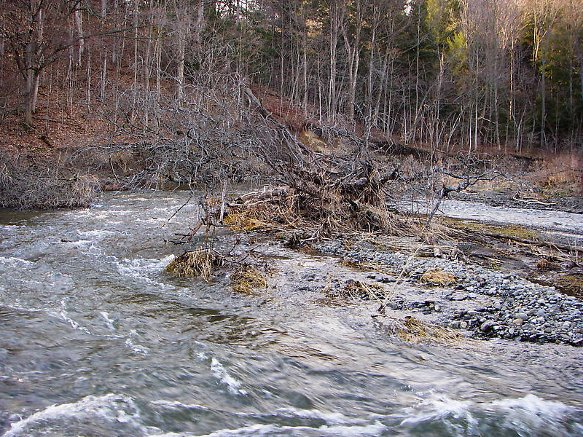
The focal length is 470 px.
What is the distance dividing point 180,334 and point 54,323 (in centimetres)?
131

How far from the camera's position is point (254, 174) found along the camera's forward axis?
10052 millimetres

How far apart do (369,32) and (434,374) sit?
3836cm

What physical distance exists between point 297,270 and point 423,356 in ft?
10.5

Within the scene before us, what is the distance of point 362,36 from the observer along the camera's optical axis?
38.3 metres

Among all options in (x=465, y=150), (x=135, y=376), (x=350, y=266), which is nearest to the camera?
(x=135, y=376)

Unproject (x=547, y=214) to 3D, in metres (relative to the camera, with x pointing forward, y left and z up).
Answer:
(14.38, -7.89, 0.12)

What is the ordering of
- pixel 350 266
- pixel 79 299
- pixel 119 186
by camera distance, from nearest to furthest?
pixel 79 299 → pixel 350 266 → pixel 119 186

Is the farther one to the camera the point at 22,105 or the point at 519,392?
the point at 22,105

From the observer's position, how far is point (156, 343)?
4.46 metres

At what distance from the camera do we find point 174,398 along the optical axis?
138 inches

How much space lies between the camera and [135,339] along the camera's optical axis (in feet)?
14.9

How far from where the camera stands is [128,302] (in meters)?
5.64

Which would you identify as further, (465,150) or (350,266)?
(465,150)

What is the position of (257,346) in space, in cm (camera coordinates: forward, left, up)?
(450, 33, -123)

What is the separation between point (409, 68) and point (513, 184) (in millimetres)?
22138

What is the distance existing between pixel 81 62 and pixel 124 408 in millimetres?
32983

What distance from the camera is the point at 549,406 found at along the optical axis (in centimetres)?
350

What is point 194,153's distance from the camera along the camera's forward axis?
8549 millimetres

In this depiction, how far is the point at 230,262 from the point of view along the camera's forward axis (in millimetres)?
7356

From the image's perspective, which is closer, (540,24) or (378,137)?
(378,137)

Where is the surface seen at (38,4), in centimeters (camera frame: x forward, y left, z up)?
(1973, 1065, 902)

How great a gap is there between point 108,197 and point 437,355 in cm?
1410
